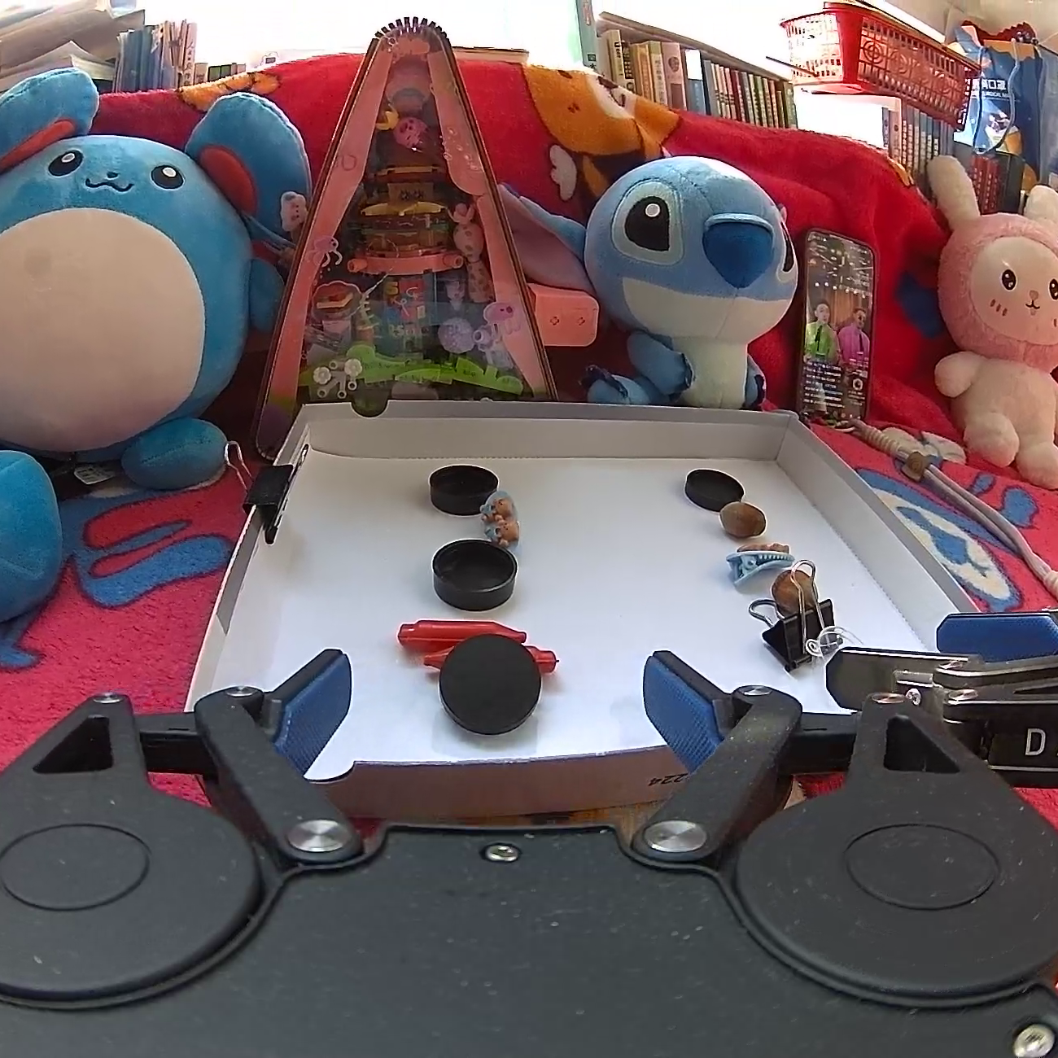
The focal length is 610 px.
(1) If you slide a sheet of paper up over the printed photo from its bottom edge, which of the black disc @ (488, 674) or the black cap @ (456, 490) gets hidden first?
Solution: the black disc
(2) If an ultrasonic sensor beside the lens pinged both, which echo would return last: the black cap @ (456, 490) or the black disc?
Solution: the black cap
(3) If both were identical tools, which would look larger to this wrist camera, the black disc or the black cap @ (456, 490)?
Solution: the black disc
